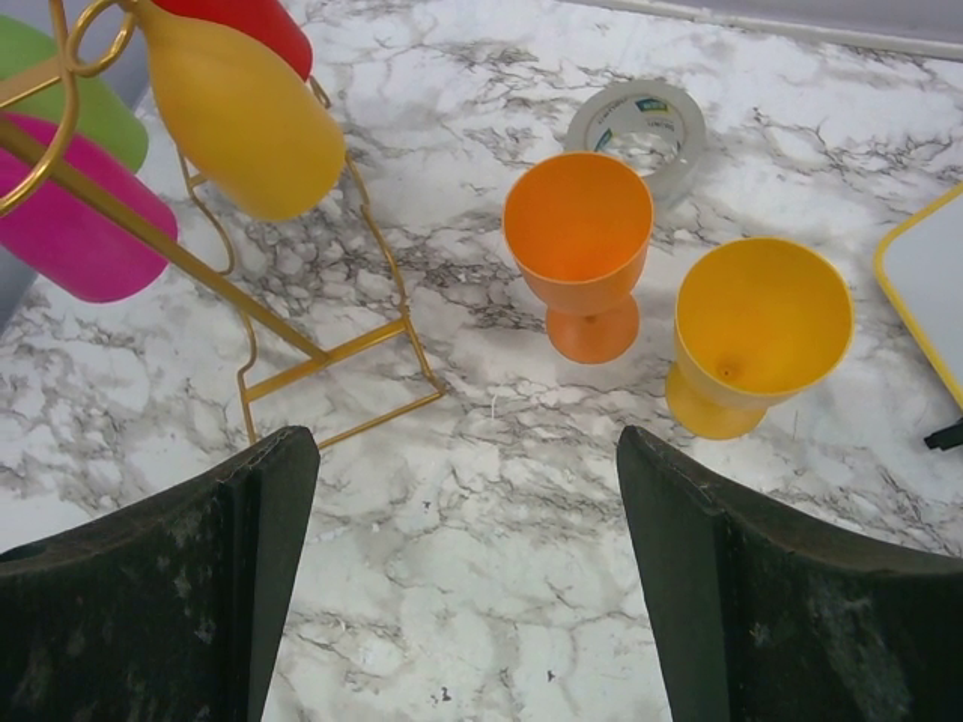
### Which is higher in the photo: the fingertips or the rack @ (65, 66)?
The rack @ (65, 66)

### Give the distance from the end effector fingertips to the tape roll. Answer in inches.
Roughly 17.2 inches

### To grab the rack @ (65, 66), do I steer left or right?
Left

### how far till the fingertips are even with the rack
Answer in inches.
Roughly 5.1 inches

